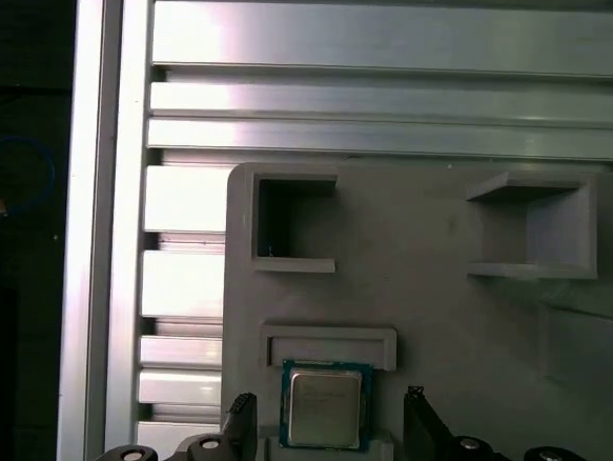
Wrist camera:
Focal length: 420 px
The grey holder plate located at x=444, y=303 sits 185 mm from the camera.
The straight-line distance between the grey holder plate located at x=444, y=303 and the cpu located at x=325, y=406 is 69 mm.
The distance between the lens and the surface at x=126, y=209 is 196 mm.
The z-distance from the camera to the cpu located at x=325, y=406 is 169 mm.
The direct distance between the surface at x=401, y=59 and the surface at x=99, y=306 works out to 184 mm.
